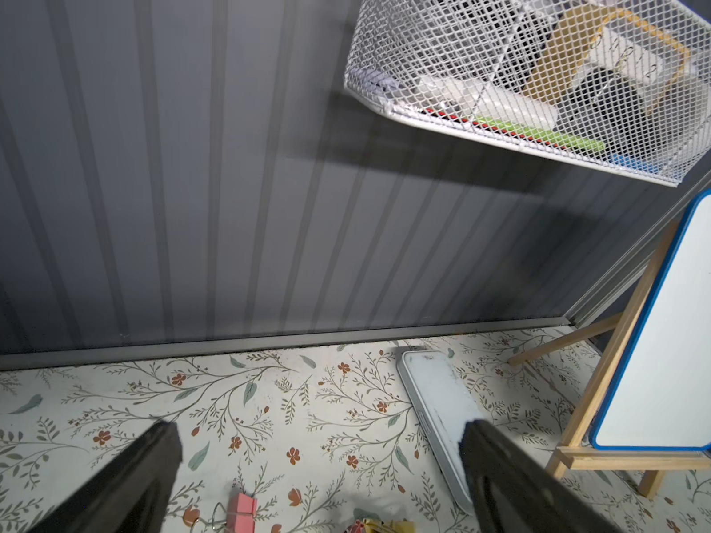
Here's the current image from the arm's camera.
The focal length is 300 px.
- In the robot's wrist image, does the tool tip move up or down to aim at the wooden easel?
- Down.
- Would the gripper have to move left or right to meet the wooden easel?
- Right.
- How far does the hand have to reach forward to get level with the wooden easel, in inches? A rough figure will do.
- 6 inches.
